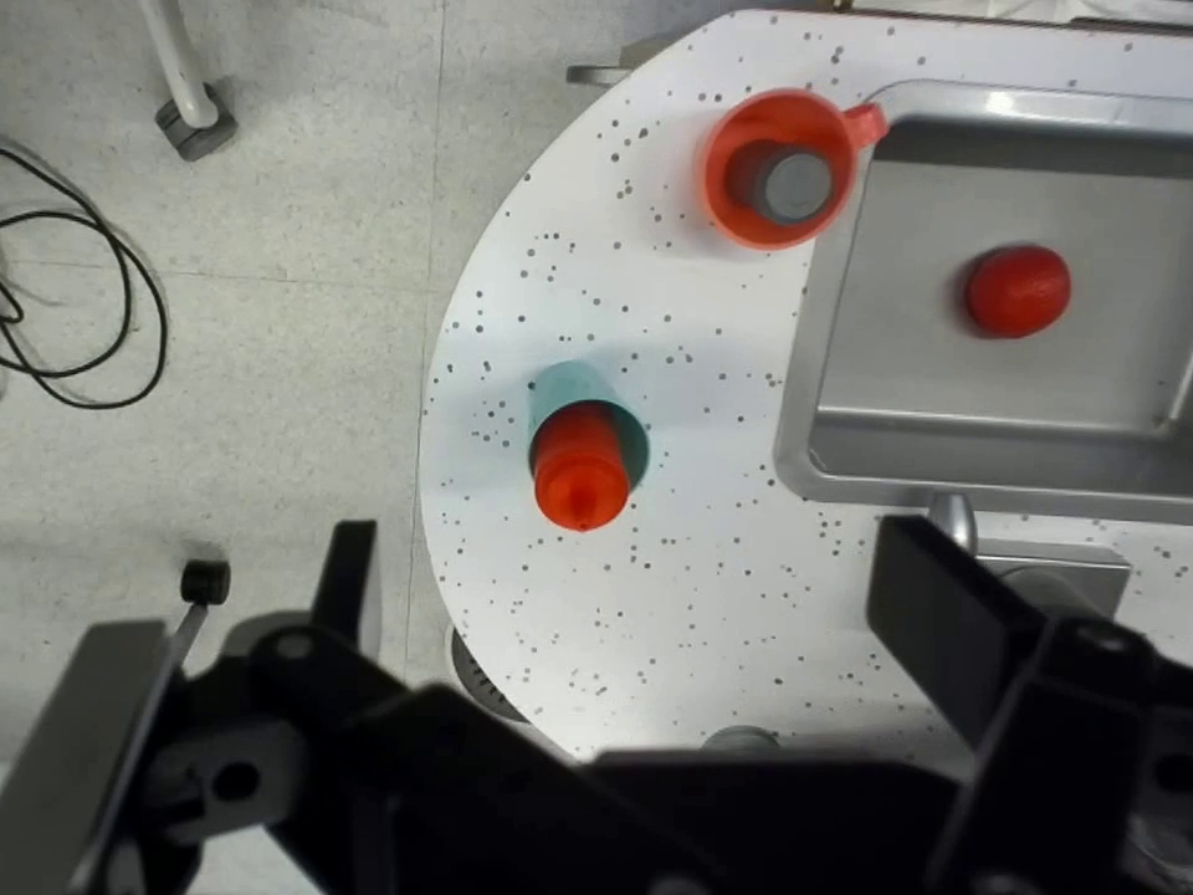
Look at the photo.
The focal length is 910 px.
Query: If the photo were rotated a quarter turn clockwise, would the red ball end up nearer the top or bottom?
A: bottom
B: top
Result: A
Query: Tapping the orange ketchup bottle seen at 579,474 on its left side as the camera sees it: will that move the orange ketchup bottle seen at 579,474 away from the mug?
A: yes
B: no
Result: B
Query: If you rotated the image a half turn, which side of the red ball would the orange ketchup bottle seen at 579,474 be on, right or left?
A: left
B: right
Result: B
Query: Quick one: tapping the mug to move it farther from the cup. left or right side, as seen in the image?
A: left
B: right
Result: A
